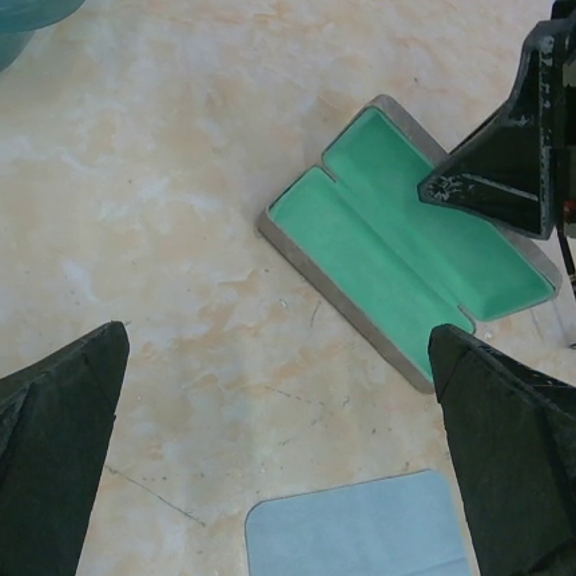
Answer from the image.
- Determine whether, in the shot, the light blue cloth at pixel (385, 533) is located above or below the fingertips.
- Below
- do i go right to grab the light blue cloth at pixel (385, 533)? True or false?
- True
